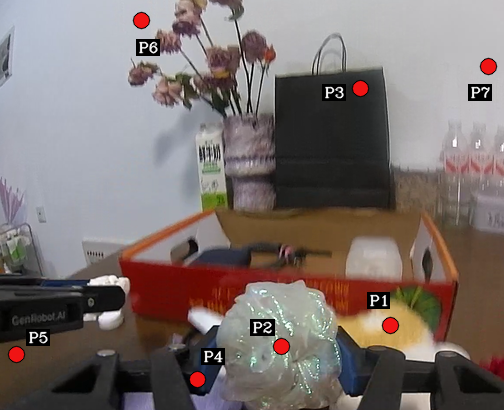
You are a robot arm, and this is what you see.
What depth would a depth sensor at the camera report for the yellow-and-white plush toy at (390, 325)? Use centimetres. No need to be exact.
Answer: approximately 19 cm
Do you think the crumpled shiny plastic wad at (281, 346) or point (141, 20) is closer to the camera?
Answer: the crumpled shiny plastic wad at (281, 346)
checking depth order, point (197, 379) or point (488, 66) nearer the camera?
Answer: point (197, 379)
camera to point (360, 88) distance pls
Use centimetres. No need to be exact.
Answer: approximately 63 cm
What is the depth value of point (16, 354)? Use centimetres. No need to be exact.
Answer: approximately 27 cm
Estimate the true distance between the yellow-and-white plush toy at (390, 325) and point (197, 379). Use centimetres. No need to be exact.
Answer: approximately 15 cm
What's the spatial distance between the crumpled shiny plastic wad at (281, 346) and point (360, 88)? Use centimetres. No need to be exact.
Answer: approximately 64 cm
